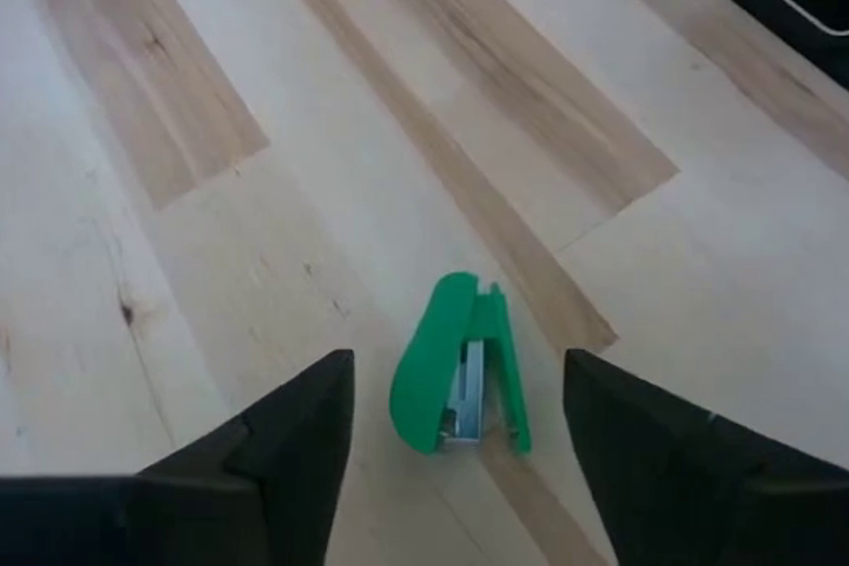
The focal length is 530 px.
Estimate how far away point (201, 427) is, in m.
0.125
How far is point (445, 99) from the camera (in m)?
0.154
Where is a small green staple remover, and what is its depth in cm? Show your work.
Position in the image: (463, 346)
Endpoints: (436, 287), (463, 442)
Size in the image = sqrt((463 - 436)^2 + (442 - 287)^2) = 157 px
Physical size ≈ 3.3 cm
Distance = focal length * physical size / size in the image = 530 * 3.3 / 157 = 11.1 cm
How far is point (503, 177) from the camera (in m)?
0.143
